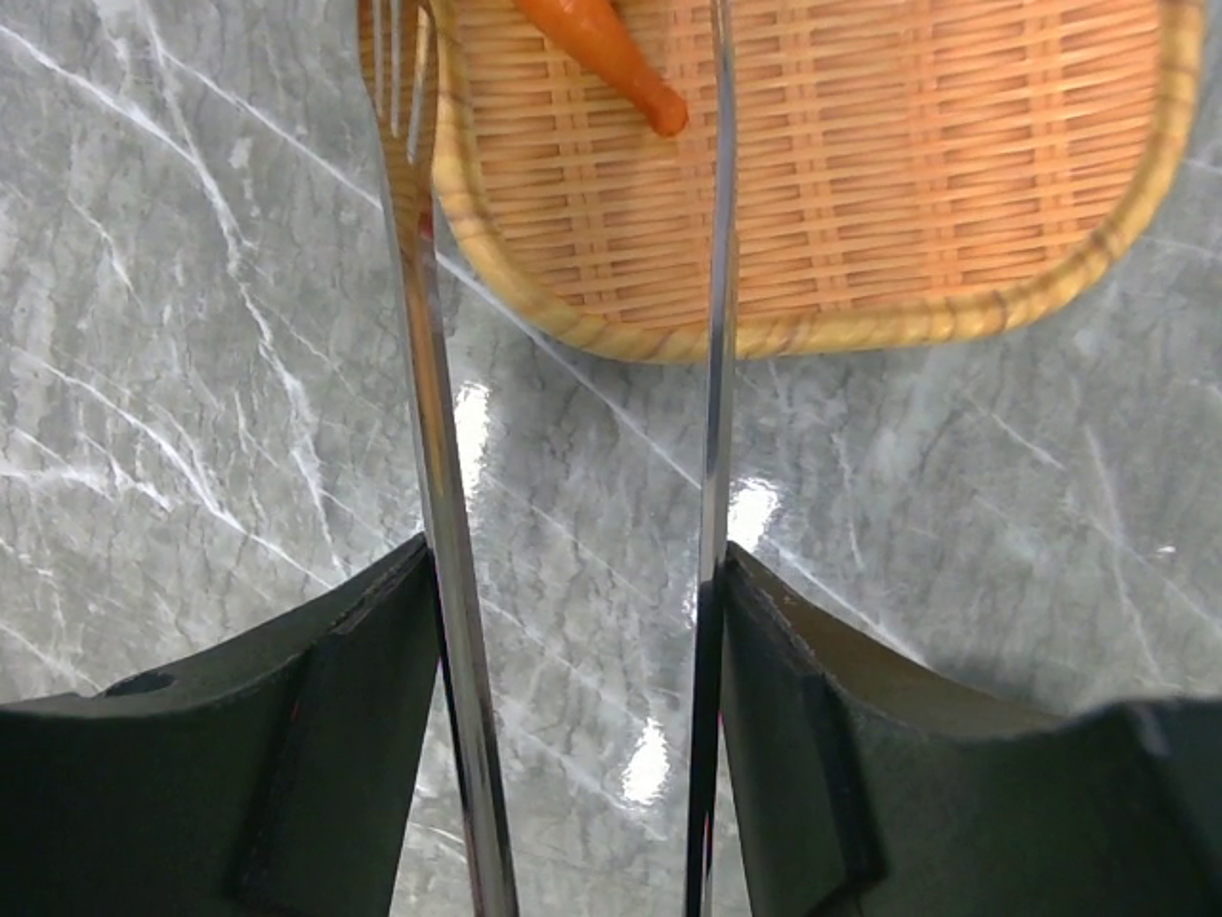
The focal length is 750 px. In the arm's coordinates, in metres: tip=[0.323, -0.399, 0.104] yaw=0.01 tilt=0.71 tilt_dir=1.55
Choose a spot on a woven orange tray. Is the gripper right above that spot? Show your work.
Woven orange tray: at (951, 161)
Where the gripper would land: (584, 472)
Offset right in the image ~ 0.101 m
Offset up in the image ~ 0.092 m
Image right, in the arm's axes = (cos(yaw), sin(yaw)) = (cos(0.01), sin(0.01)) = (1.000, 0.010)
Image up, in the arm's axes = (-sin(yaw), cos(yaw)) = (-0.010, 1.000)
Move = offset right * image right + offset up * image up = 0.101 * (1.000, 0.010) + 0.092 * (-0.010, 1.000) = (0.100, 0.093) m
New position = tip + move = (0.323, -0.399) + (0.100, 0.093) = (0.423, -0.306) m
Distance to move = sqrt(0.100**2 + 0.093**2) = 0.137 m
Lined up (within 0.02 m)? 0.137 >= 0.02, so no
